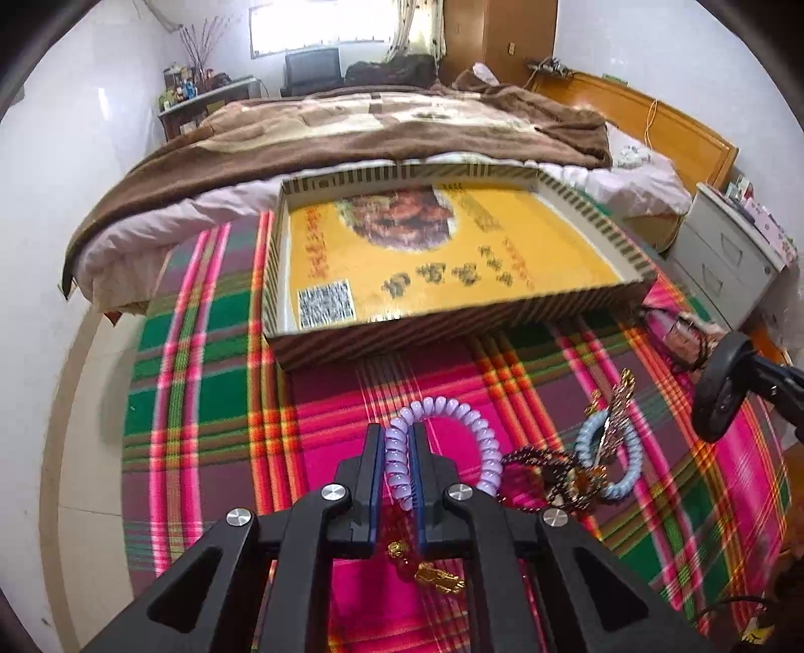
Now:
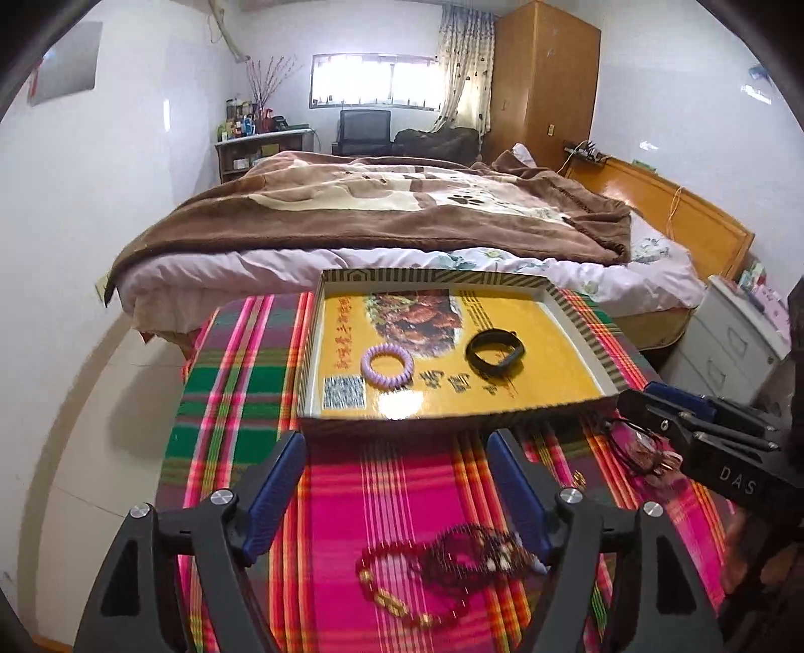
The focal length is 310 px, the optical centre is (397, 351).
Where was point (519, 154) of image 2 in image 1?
[480, 73]
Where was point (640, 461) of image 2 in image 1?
[684, 355]
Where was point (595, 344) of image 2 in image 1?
[607, 230]
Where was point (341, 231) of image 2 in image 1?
[299, 155]
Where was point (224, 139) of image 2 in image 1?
[166, 108]
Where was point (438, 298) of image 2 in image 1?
[421, 194]
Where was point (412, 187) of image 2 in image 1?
[371, 110]
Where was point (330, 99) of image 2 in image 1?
[272, 48]
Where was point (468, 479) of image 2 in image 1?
[503, 390]
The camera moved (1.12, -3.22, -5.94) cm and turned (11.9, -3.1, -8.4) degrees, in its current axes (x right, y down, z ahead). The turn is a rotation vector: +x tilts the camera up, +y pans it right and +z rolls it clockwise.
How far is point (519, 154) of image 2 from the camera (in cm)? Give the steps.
Same point in image 1: (480, 73)
Lens distortion: too large to triangulate
Depth by eye ≈ 163.0 cm
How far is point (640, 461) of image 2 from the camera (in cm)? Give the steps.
Same point in image 1: (684, 355)
Lens distortion: too large to triangulate
Depth by eye ≈ 21.4 cm
